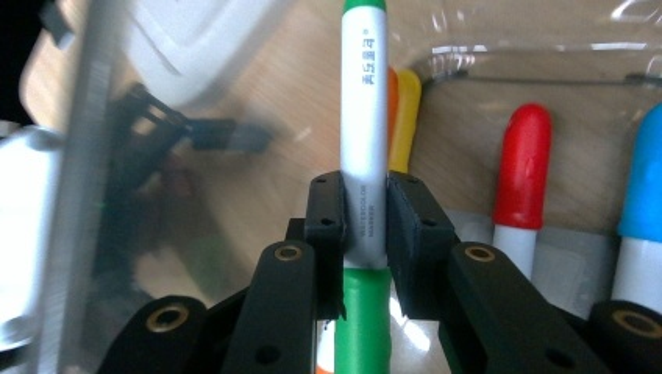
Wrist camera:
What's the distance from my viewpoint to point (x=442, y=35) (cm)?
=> It's roughly 16.0 centimetres from the lens.
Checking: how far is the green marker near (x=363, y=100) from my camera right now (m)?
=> The depth is 0.097 metres.
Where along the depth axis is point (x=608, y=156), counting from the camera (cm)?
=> Somewhere near 13.2 centimetres.
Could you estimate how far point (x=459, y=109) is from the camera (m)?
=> That's 0.155 metres.
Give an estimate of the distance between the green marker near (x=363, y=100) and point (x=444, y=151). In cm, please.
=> Close to 7.5 centimetres.
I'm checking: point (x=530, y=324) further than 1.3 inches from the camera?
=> yes
